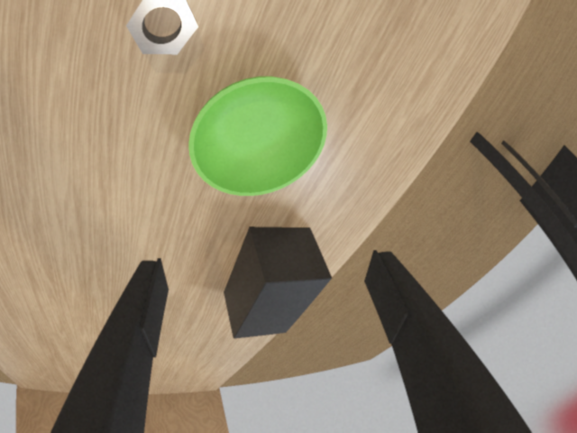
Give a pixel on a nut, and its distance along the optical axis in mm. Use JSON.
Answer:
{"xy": [165, 41], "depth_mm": 137}

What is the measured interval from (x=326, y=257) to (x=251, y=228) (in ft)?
0.407

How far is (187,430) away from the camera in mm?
654

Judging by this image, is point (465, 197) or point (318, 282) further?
point (465, 197)

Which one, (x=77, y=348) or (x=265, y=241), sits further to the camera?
(x=77, y=348)

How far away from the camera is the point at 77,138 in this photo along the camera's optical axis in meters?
0.169

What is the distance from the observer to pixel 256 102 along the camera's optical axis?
19.3 centimetres

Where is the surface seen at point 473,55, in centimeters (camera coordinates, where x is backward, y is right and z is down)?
(-21.4, 16.3, -13.6)

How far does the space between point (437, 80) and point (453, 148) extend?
64.02 inches

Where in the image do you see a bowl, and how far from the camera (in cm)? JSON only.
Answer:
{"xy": [257, 135], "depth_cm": 21.3}

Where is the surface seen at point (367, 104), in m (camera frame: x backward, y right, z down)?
(-0.225, 0.062, -0.085)

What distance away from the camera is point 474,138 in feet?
5.121

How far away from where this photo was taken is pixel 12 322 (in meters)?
0.291

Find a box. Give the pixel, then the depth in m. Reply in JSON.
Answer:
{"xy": [274, 280], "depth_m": 0.254}

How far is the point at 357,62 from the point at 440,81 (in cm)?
8.6

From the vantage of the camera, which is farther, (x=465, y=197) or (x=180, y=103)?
(x=465, y=197)

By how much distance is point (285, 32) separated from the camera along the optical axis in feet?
0.546

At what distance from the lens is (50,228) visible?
0.696 ft

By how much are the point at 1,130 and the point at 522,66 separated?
80.34 inches

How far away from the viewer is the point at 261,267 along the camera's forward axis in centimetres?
25.8
